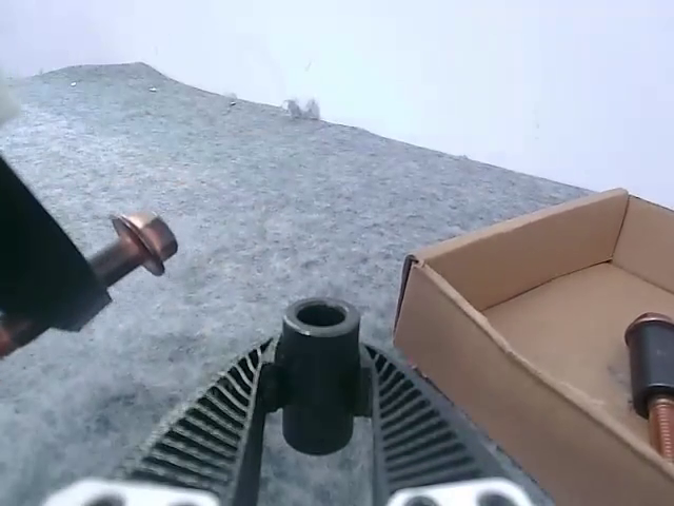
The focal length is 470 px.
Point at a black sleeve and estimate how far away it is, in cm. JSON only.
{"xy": [320, 371], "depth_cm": 10.4}
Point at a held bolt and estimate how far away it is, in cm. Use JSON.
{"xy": [143, 244], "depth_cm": 12.4}
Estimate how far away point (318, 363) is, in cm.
10.3
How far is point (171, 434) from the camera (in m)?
0.083
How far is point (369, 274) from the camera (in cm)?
23.6
